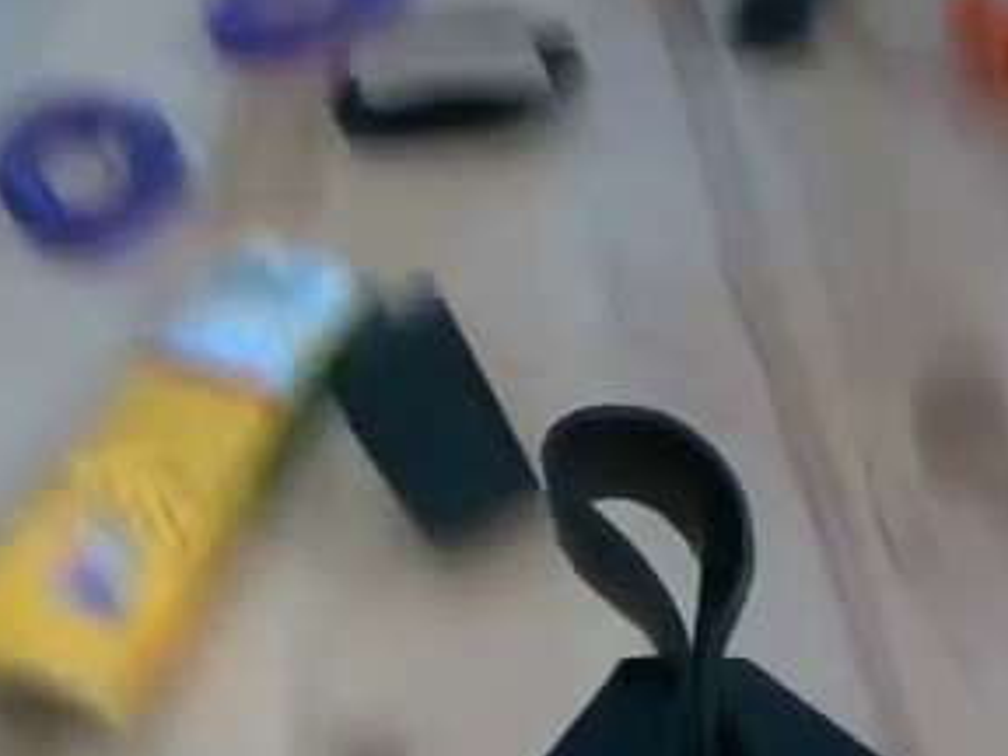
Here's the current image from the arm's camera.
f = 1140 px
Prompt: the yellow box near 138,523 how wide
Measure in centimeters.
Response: 3.3 cm

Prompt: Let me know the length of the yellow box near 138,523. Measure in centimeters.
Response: 9.7 cm

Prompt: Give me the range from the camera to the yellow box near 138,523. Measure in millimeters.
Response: 186 mm

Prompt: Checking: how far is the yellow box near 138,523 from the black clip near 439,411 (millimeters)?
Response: 53 mm

